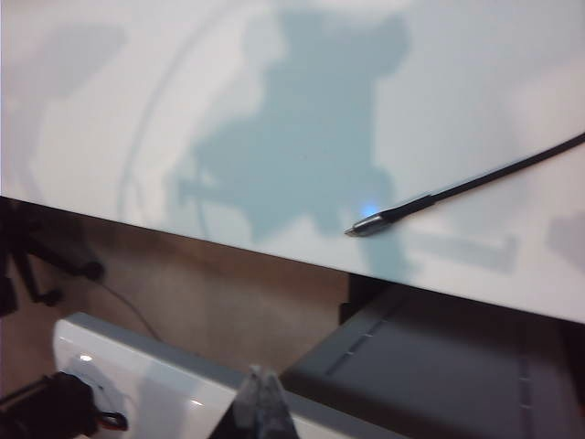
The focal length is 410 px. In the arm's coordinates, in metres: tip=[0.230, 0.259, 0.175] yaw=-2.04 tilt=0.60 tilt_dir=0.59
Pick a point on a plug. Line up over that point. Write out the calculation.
Plug: pixel (384, 218)
Going straight down, the gripper lands at: (429, 229)
Gap right in the picture ≈ -0.022 m
Gap up in the picture ≈ 0.004 m
Picture right, in the arm's axes = (cos(yaw), sin(yaw)) = (cos(-2.04), sin(-2.04)) = (-0.452, -0.892)
Picture up, in the arm's axes = (-sin(yaw), cos(yaw)) = (0.892, -0.452)
Move = gap right × picture right + gap up × picture up = -0.022 × (-0.452, -0.892) + 0.004 × (0.892, -0.452) = (0.014, 0.018) m
New position = tip + move = (0.230, 0.259) + (0.014, 0.018) = (0.244, 0.277) m
Distance to move = √(0.014² + 0.018²) = 0.023 m
Lined up already (within 0.02 m)? 0.023 ≥ 0.02, so no
